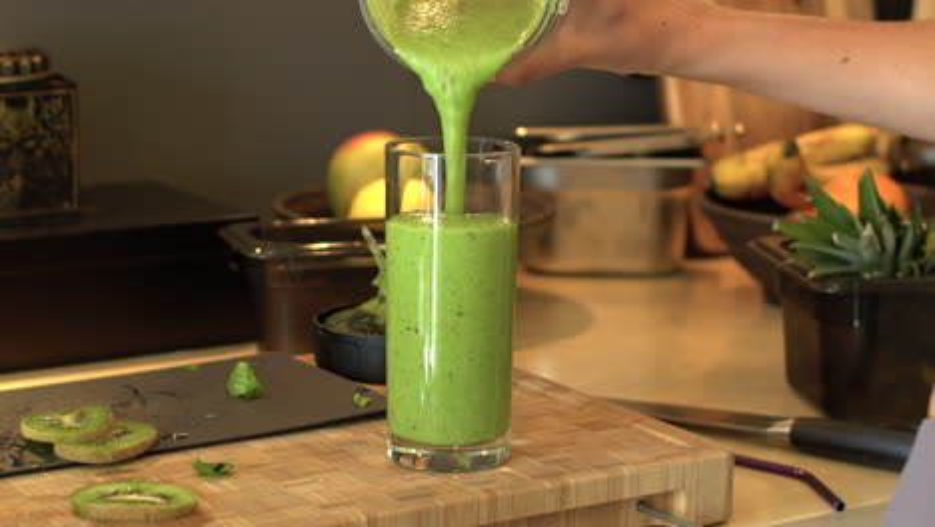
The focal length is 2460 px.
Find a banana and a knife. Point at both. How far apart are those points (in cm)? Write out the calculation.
Banana: at (838, 144), depth ≈ 178.4 cm
Knife: at (794, 432), depth ≈ 133.0 cm
Offset in the image plane ≈ 20.0 cm
Depth offset = 178.4 - 133.0 = 45.4 cm
Straight-line distance = sqrt(offset in the image plane^2 + depth offset^2) = sqrt(20.0^2 + 45.4^2) = 49.6 cm
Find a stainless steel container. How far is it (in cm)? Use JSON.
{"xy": [612, 214], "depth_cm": 173.7}
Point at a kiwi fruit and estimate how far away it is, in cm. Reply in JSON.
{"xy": [110, 444], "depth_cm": 118.2}
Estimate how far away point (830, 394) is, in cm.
140.0
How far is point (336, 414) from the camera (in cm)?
124.5
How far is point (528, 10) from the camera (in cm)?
118.0
